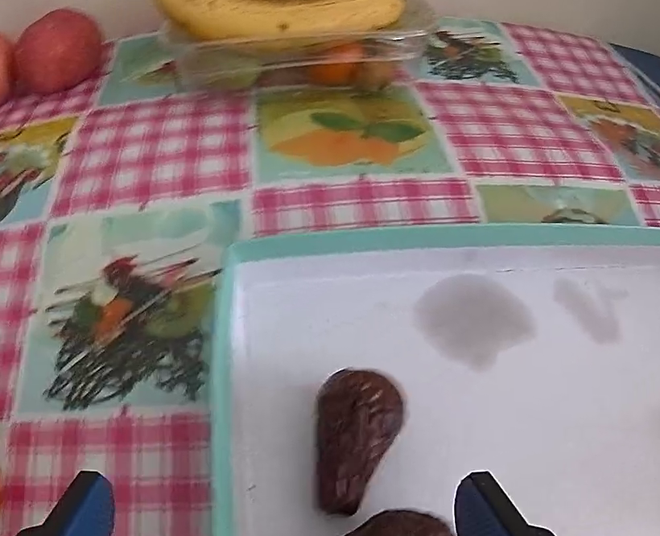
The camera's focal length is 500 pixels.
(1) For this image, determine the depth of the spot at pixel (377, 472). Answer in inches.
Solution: 7.2 inches
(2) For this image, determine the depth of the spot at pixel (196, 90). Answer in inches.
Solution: 13.8 inches
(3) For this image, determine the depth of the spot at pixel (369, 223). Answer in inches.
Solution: 10.3 inches
